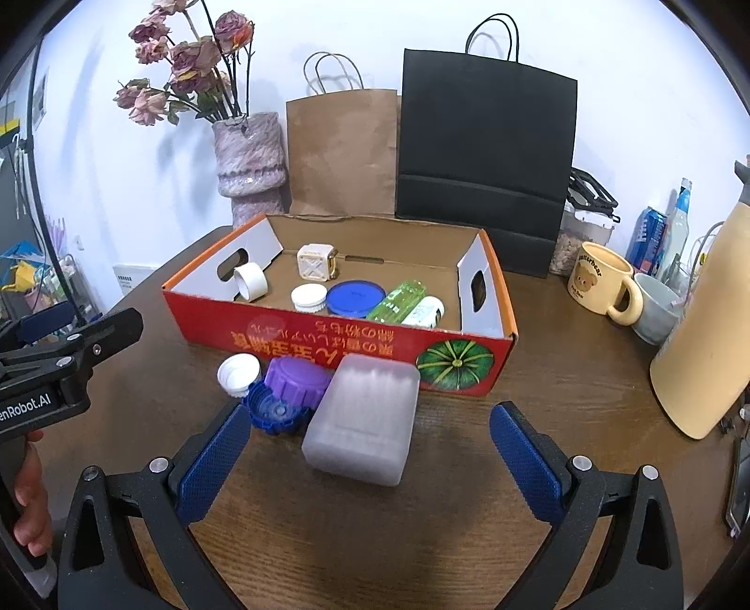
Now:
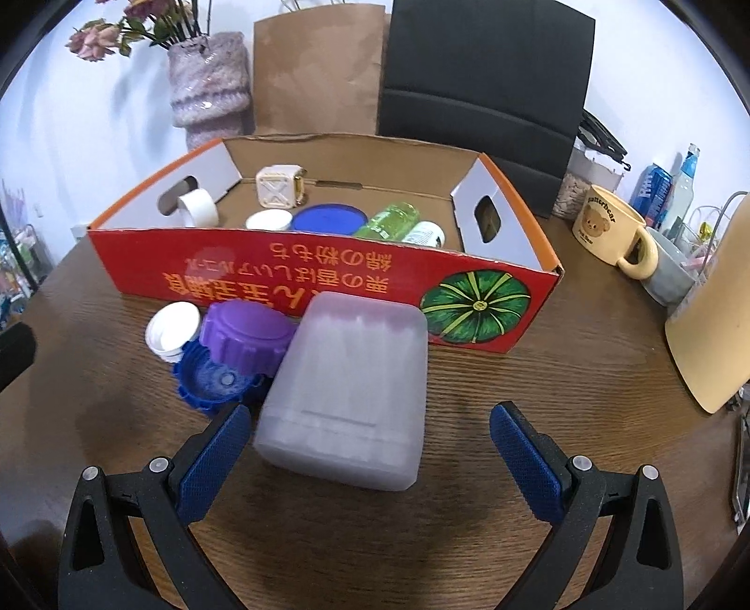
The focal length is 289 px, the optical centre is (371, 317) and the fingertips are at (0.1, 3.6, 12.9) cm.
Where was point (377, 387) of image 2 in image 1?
[383, 415]
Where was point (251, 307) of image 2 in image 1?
[301, 362]
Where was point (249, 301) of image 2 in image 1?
[298, 357]
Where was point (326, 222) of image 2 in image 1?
[353, 296]
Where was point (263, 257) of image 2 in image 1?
[309, 328]
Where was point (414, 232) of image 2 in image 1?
[419, 307]
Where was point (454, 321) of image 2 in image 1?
[441, 374]
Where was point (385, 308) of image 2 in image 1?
[391, 366]
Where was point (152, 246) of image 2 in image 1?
[220, 312]
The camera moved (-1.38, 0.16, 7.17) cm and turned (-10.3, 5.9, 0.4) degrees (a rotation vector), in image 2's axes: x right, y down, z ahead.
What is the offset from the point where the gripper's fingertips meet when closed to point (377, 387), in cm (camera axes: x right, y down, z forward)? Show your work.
In image 1: (383, 415)
Lens distortion: too large to triangulate
Depth ≈ 10.8 cm
Right of the camera = (x − centre x) × depth / focal length = (377 − 371) × 10.8 / 289 = 0.2 cm
Down from the camera = (y − centre y) × depth / focal length = (387 − 317) × 10.8 / 289 = 2.6 cm
From the fingertips = (right, down, depth) − fingertips = (0.2, 2.6, 10.8) − (0.1, 3.6, 12.9) = (0.1, -1.0, -2.1) cm
Is that point where the fingertips would close? maybe
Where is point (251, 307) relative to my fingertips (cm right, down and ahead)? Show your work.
In image 1: (301, 362)
Lens distortion: too large to triangulate
Depth ≈ 14.4 cm
Right of the camera ≈ -6.3 cm
Down from the camera ≈ -0.5 cm
From the fingertips = (right, down, depth) − fingertips = (-6.3, -0.5, 14.4) − (0.1, 3.6, 12.9) = (-6.4, -4.1, 1.5) cm
Is that point where the fingertips would close? no
